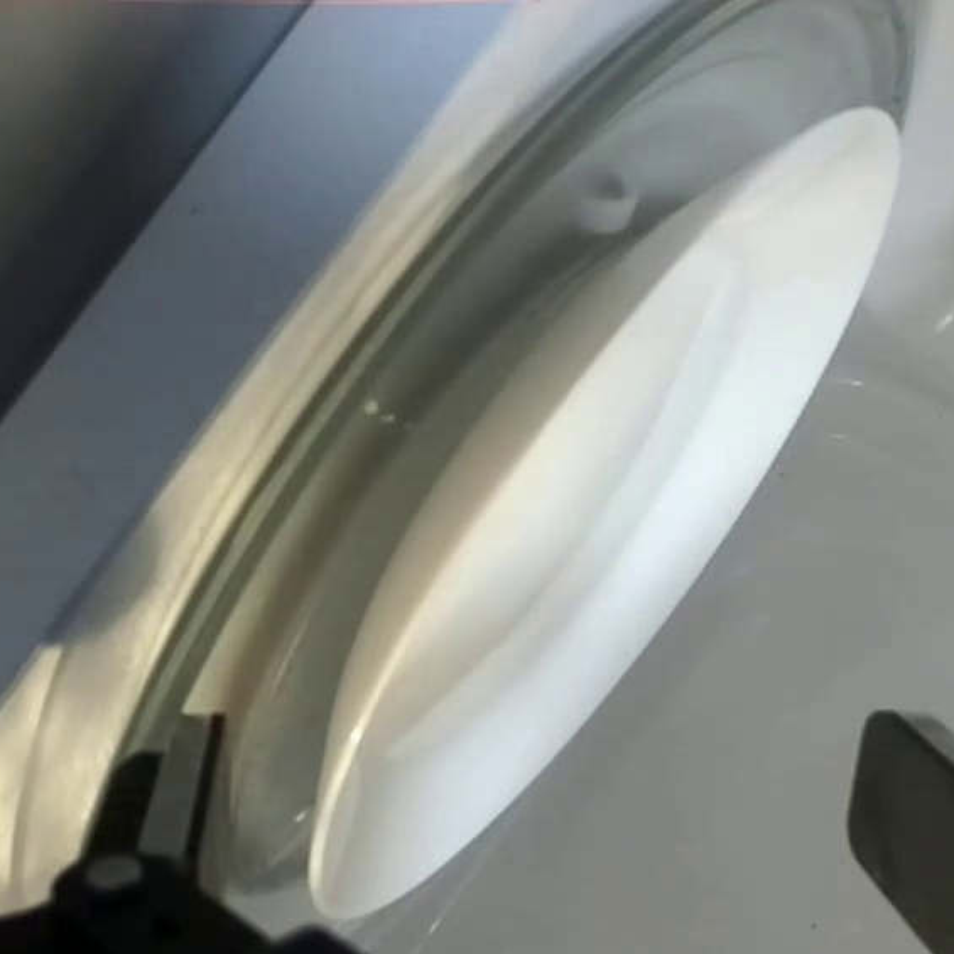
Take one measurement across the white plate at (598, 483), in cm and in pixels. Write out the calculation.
True size ≈ 15.8 cm
Edge pixels: (311, 886), (866, 108)
Size in pixels = √((866 − 311)² + (886 − 108)²) = 956 px
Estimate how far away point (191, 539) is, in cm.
15.8
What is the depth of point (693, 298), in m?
0.234
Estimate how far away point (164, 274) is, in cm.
15.6
